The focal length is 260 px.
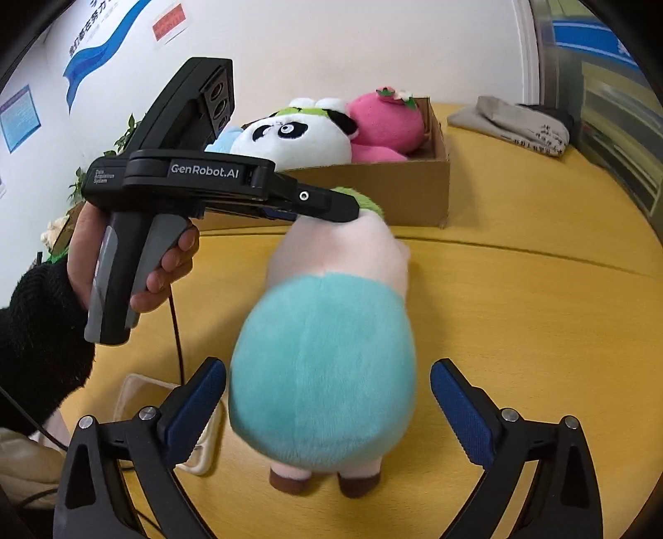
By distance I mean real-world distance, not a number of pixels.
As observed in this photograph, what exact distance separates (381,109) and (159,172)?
1.100 ft

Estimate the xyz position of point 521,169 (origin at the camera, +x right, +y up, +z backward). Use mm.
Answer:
(335, 202, -312)

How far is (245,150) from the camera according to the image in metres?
0.263

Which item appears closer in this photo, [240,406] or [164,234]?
[240,406]

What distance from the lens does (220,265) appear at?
0.303 metres

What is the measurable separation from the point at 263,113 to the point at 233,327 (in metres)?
1.039

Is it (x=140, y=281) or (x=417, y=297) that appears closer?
(x=140, y=281)

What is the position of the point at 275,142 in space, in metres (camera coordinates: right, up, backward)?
(-0.059, 0.159, -0.247)

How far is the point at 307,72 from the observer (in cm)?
70.8

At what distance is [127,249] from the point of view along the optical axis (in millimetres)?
127

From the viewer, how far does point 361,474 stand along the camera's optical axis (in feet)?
0.380

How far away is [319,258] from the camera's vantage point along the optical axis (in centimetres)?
13.4

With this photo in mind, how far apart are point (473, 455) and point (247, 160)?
0.152 m

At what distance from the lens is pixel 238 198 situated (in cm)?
11.7

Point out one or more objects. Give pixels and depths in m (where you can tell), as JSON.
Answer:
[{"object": "panda plush", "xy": [298, 137], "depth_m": 0.247}, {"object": "light blue plush", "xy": [224, 139], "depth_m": 0.351}, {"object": "cardboard box", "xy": [414, 191], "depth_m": 0.232}, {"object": "pink plush", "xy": [385, 125], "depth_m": 0.313}, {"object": "folded grey cloth", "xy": [518, 120]}]

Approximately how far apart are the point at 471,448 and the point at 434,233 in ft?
0.753

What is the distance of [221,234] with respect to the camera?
0.350 metres
